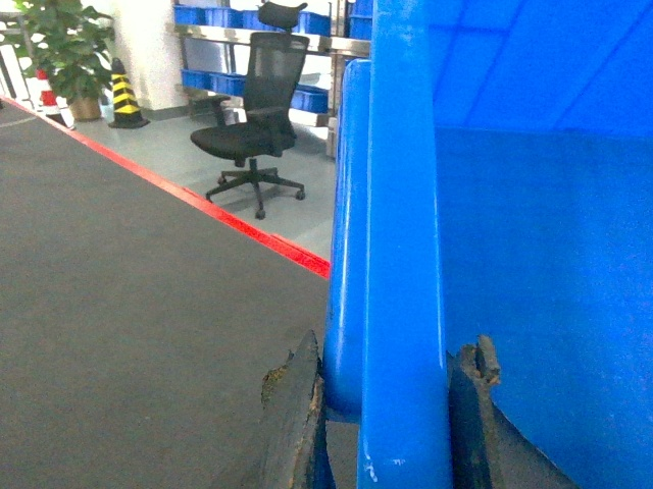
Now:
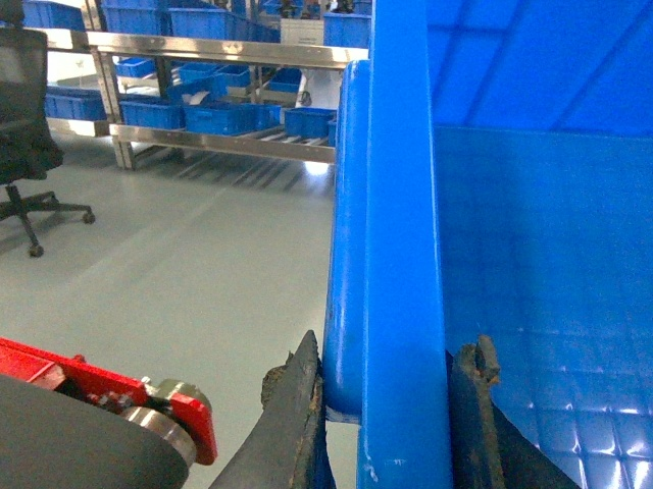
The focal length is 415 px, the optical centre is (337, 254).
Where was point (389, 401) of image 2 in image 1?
moved
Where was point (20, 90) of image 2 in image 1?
[280, 83]
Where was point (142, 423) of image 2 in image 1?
hidden
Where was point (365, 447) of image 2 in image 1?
on the gripper
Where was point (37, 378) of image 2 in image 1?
hidden
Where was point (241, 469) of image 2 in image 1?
on the gripper
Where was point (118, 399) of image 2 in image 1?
hidden
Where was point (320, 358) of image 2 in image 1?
on the gripper
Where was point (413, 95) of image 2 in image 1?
moved
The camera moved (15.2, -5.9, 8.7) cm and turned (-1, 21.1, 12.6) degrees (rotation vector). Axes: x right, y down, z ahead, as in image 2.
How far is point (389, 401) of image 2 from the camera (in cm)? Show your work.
Same point in image 1: it moved, so can't triangulate
Depth ≈ 7.4 cm
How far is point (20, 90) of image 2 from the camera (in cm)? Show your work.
Same point in image 1: (280, 83)
Lens distortion: small
Without the rotation = (280, 83) rotated by (1, -21.1, -12.6) degrees = (62, 86)
Disparity in x = 62 - 20 = 42 px
Pixels from centre = 62 - 337 = -275 px
Depth = (focal length * move right - pixels from centre * move ahead) / disparity = (415 * 15.2 - (-275) * 8.7) / 42 = (6308 - (-2392.5)) / 42 = 8700.5 / 42 = 207.2 cm
